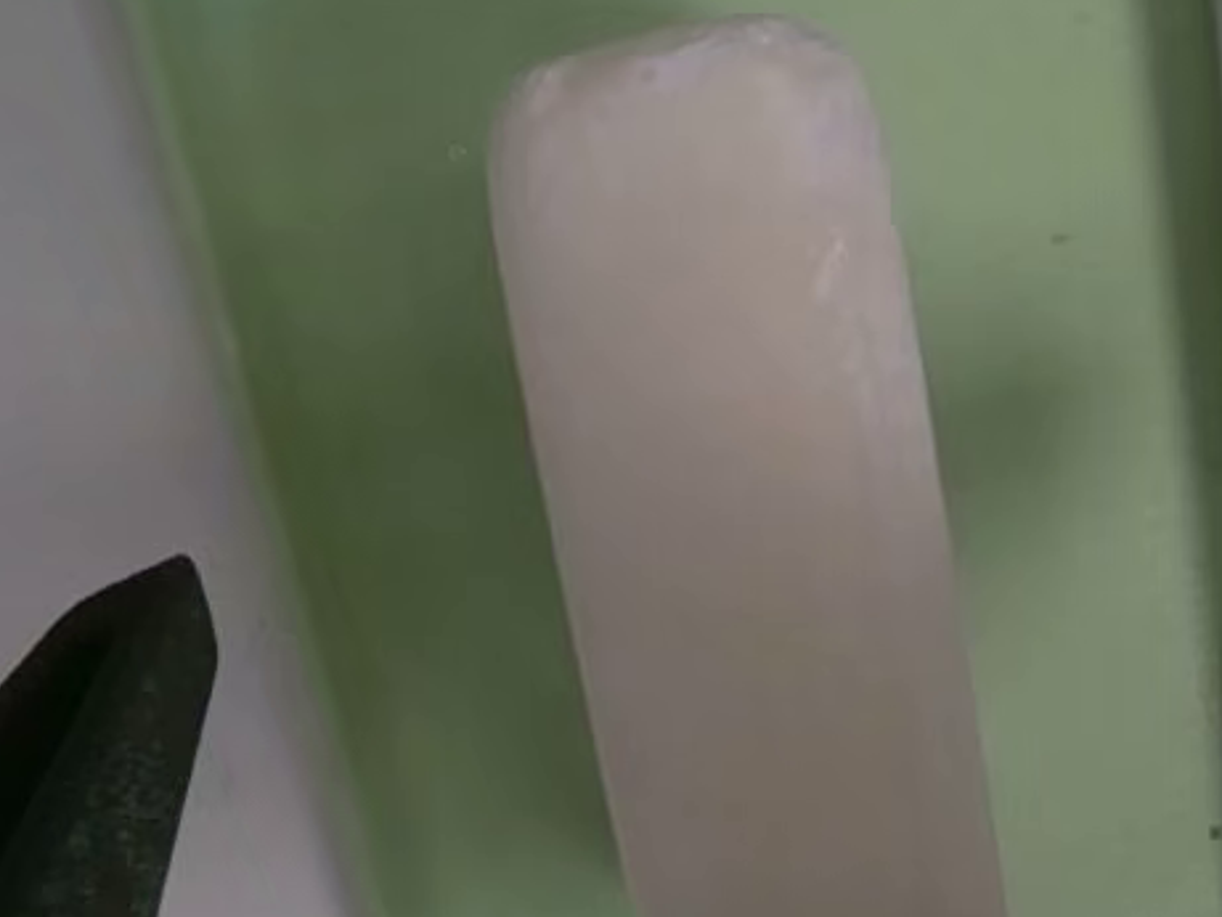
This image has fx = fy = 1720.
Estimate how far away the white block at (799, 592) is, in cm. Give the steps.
True size ≈ 2.7 cm
Edge pixels: (573, 633), (951, 566)
Size in pixels = √((951 - 573)² + (633 - 566)²) = 384 px
Distance = focal length · true size / size in pixels = 1720 · 2.7 / 384 = 12.1 cm
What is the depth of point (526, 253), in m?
0.114
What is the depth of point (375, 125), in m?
0.167
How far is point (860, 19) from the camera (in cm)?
16.4
